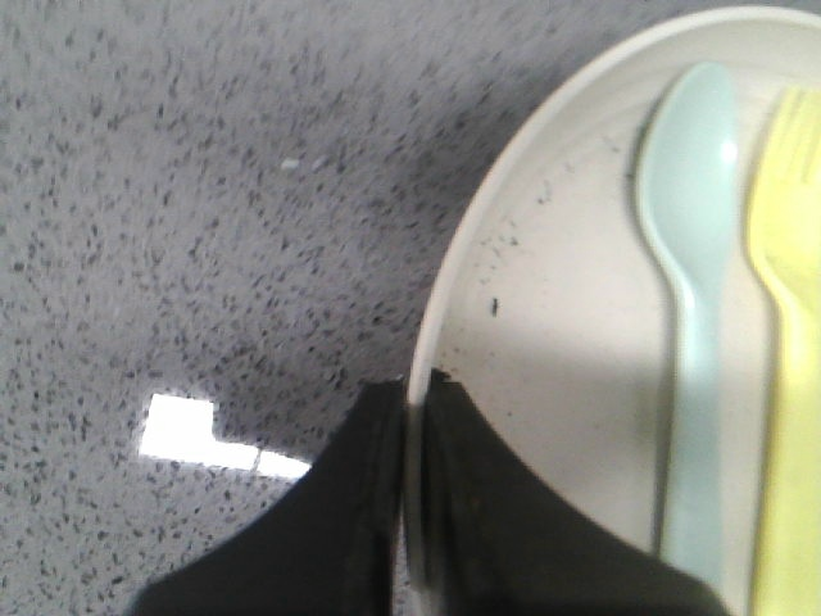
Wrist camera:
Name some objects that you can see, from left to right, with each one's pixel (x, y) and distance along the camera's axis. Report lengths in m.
- light blue spoon: [688, 205], 0.167 m
- yellow fork: [784, 229], 0.172 m

